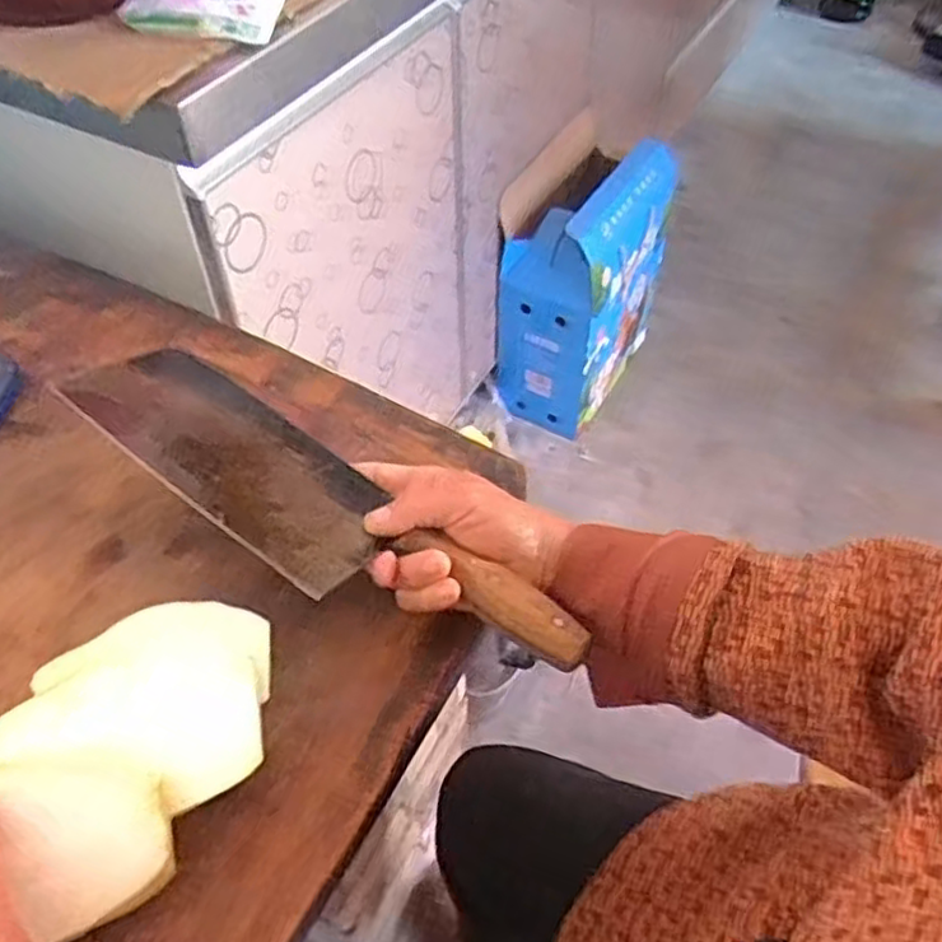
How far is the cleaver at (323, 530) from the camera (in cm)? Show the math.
Endpoints: (114, 363), (562, 670)
Real size: about 29.5 cm
Size in the image = sqrt((562 - 114)^2 + (670 - 363)^2) = 543 px
Focal length: about 840 px
Depth = focal length * real size / size in the image = 840 * 29.5 / 543 = 45.6 cm
